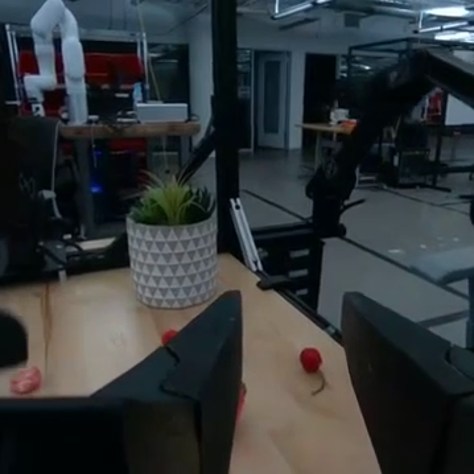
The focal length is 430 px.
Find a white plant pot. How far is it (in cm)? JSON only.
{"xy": [173, 251], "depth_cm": 59.7}
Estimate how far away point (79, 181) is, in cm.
299.8
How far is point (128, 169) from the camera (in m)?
3.46
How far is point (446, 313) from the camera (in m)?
2.34
